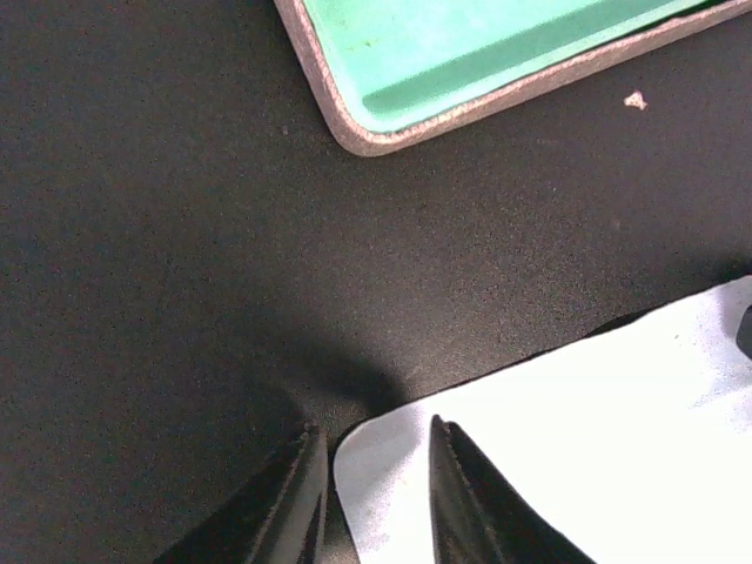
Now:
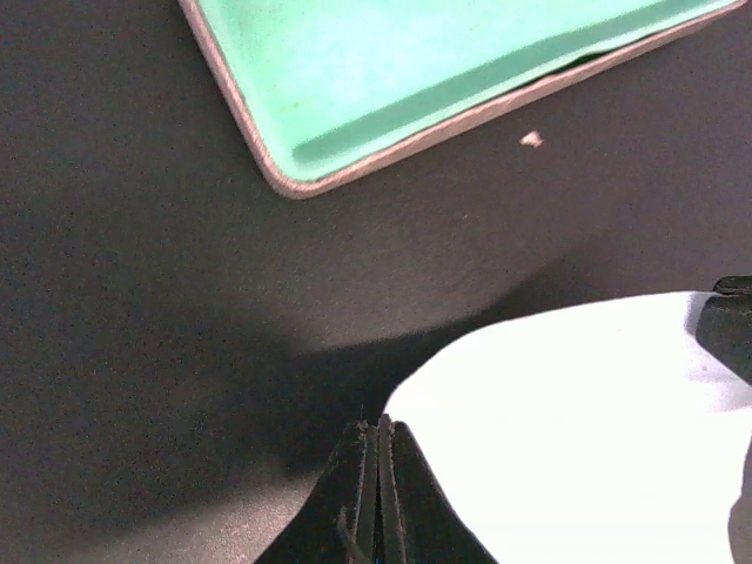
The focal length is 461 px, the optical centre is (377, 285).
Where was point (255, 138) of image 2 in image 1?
[325, 75]
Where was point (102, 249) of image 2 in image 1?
[139, 208]
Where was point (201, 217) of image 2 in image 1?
[254, 175]
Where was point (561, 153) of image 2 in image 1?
[667, 118]
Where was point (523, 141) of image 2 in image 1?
[625, 103]
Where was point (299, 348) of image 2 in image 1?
[360, 334]
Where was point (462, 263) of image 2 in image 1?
[549, 243]
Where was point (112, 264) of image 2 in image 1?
[149, 227]
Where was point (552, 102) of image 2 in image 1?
[661, 57]
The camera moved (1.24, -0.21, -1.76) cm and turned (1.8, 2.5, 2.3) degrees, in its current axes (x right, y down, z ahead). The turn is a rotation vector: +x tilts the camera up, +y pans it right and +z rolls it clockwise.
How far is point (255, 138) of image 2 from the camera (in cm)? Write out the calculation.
Match in image 1: (325, 75)
Lens distortion: small
With the camera's turn undone = (325, 75) rotated by (-1.8, -2.5, -2.3) degrees = (297, 94)
Shift in y = 94 - 138 = -44 px
Pixels from centre = 94 - 285 = -191 px
Depth = (focal length * move down - pixels from centre * move ahead) / shift = (461 * (-0.21) - (-191) * (-1.76)) / (-44) = (-96.81 - 336.16) / (-44) = -432.97 / (-44) = 9.8 cm
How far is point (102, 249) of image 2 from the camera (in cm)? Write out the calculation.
Match in image 1: (139, 208)
Lens distortion: small
With the camera's turn undone = (139, 208) rotated by (-1.8, -2.5, -2.3) degrees = (111, 231)
Shift in y = 231 - 249 = -18 px
Pixels from centre = 231 - 285 = -54 px
Depth = (focal length * move down - pixels from centre * move ahead) / shift = (461 * (-0.21) - (-54) * (-1.76)) / (-18) = (-96.81 - 95.04) / (-18) = -191.85 / (-18) = 10.7 cm
